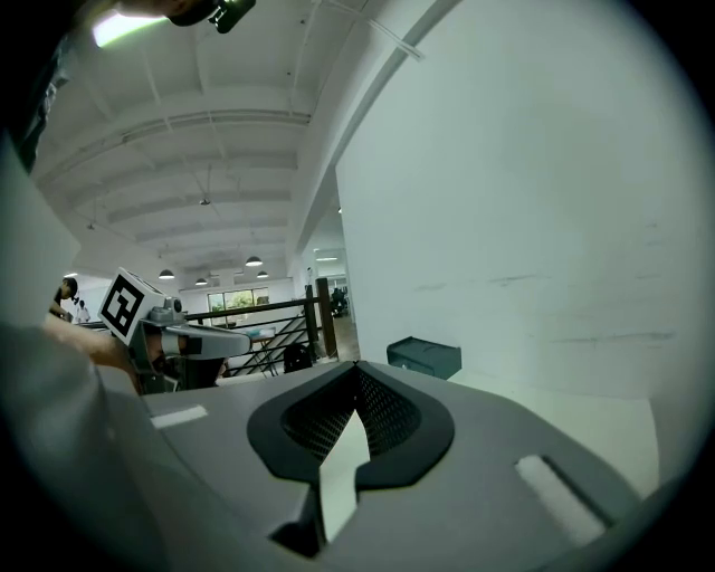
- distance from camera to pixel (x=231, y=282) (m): 4.45
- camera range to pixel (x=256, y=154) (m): 2.29
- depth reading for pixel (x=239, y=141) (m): 1.86
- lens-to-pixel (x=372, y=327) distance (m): 1.00
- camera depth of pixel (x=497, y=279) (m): 0.38
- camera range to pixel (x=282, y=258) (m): 4.89
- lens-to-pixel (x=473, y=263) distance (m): 0.44
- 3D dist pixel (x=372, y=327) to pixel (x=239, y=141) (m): 3.28
